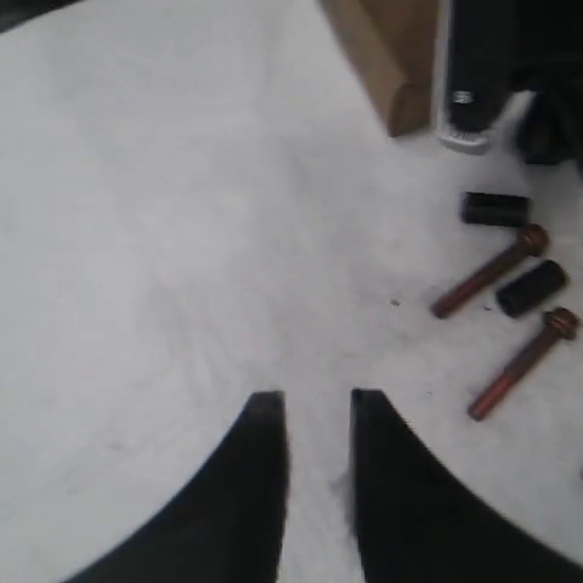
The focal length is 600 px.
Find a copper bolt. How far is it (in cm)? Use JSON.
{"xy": [561, 324], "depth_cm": 31.0}
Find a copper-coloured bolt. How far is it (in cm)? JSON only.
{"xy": [532, 242], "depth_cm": 32.6}
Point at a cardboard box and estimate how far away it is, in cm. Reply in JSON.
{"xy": [367, 37], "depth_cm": 32.9}
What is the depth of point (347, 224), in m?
0.345
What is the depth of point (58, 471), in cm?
30.8
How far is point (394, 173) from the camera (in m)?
0.354
